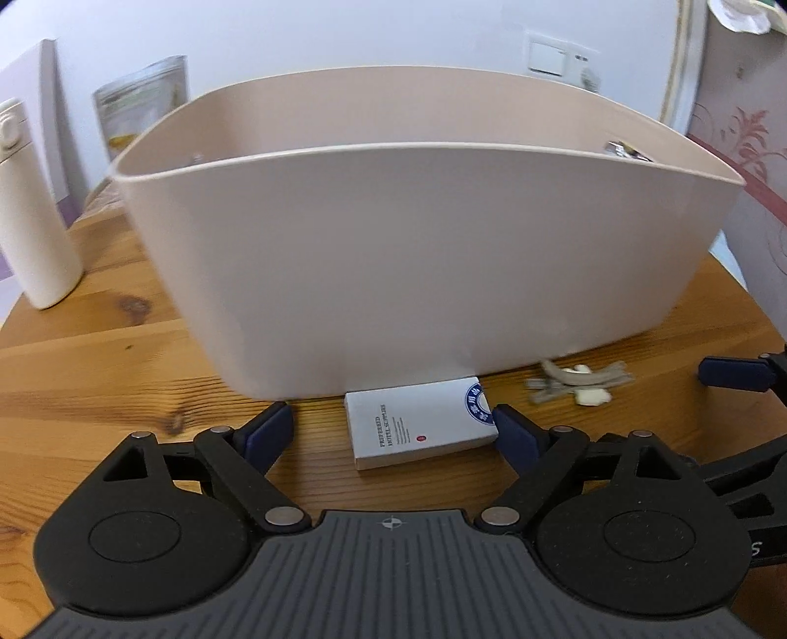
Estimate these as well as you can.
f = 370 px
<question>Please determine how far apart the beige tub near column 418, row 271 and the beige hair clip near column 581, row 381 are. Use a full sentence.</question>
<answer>In the real scene, the beige tub near column 418, row 271 and the beige hair clip near column 581, row 381 are separated by 11.2 cm, point to point.</answer>
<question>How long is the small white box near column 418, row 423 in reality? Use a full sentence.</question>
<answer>The object referred to as the small white box near column 418, row 423 is roughly 6.0 cm long.</answer>
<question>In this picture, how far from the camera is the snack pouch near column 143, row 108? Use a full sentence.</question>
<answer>The snack pouch near column 143, row 108 lies at roughly 25.8 cm from the camera.</answer>
